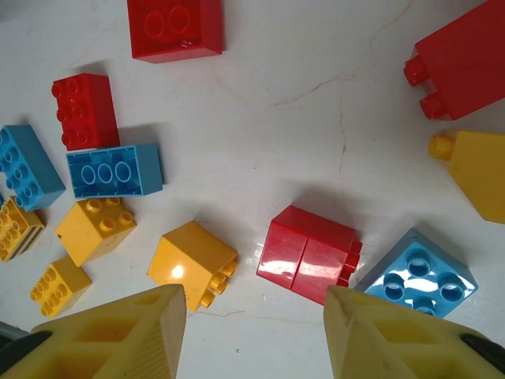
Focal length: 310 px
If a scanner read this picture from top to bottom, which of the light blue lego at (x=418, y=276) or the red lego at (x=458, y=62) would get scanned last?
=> the light blue lego
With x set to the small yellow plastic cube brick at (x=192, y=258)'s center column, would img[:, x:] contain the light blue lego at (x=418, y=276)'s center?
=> yes
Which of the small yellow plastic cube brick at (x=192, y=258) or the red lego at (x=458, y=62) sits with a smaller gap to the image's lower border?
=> the small yellow plastic cube brick
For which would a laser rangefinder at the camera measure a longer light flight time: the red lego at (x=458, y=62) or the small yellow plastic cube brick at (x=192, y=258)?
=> the small yellow plastic cube brick
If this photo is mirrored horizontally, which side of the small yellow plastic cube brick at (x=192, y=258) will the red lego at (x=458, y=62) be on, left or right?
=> left
